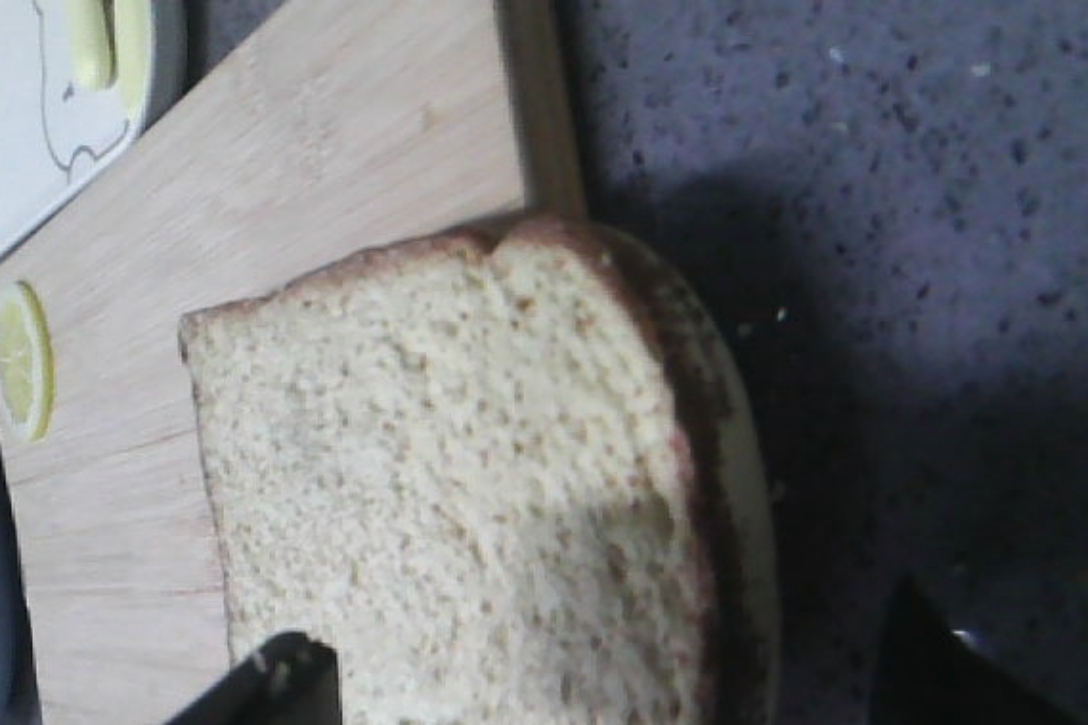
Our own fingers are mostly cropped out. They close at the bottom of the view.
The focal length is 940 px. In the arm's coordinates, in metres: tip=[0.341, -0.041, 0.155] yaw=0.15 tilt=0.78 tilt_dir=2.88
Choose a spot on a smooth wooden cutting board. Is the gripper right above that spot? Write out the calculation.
Smooth wooden cutting board: at (364, 123)
Going straight down, the gripper lands at: (685, 663)
Gap right in the image ≈ -0.095 m
Gap up in the image ≈ 0.093 m
Image right, in the arm's axes = (cos(yaw), sin(yaw)) = (cos(0.15), sin(0.15)) = (0.989, 0.149)
Image up, in the arm's axes = (-sin(yaw), cos(yaw)) = (-0.149, 0.989)
Move = gap right * image right + gap up * image up = -0.095 * (0.989, 0.149) + 0.093 * (-0.149, 0.989) = (-0.108, 0.078) m
New position = tip + move = (0.341, -0.041) + (-0.108, 0.078) = (0.233, 0.037) m
Length of the move = sqrt((-0.108)^2 + 0.078^2) = 0.133 m
Lined up (within 0.02 m)? 0.133 >= 0.02, so no
